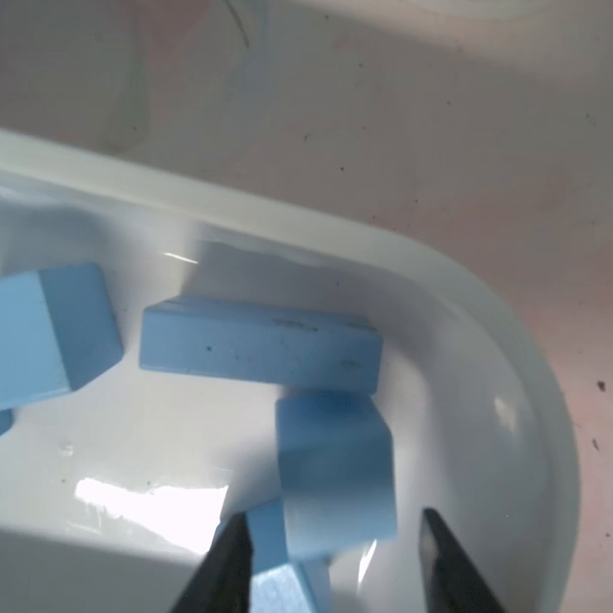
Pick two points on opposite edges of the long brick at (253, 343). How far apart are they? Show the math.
Physical size ≈ 6.0 cm
Opposite edges: (141, 329), (381, 360)
Size in pixels = √((381 − 141)² + (360 − 329)²) = 242 px
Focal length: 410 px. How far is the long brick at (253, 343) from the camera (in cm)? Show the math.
Depth = focal length × physical size / size in pixels = 410 × 6.0 / 242 = 10.2 cm
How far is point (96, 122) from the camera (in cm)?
12.4
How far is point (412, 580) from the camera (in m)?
0.13
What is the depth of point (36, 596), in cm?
13.7
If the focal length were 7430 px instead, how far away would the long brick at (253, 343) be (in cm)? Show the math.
Depth = focal length × physical size / size in pixels = 7430 × 6.0 / 242 = 184.2 cm
